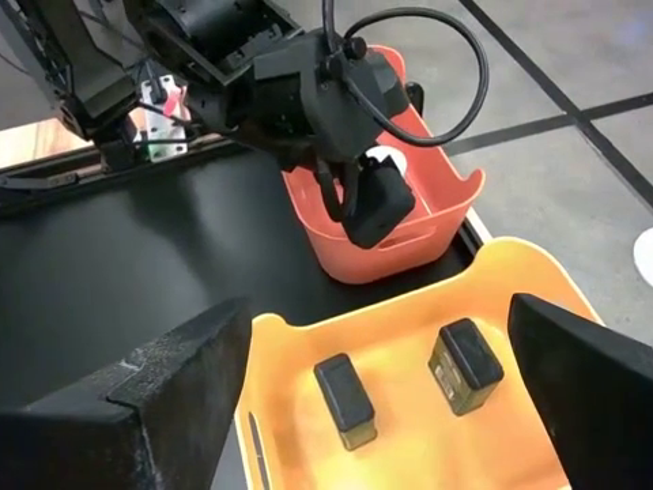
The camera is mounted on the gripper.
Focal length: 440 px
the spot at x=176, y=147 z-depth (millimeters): 621
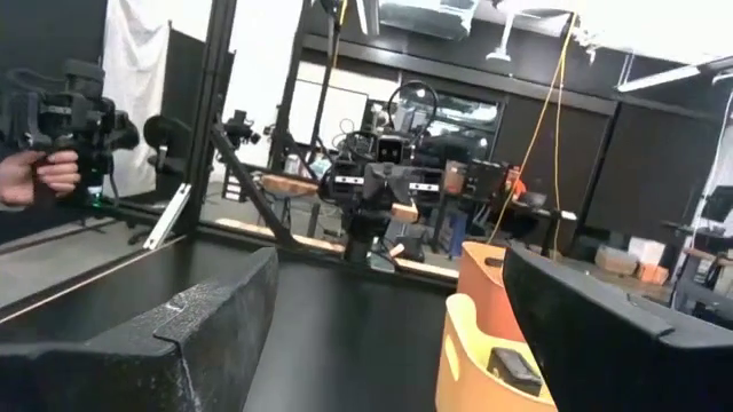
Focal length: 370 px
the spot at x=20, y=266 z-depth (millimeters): 2123
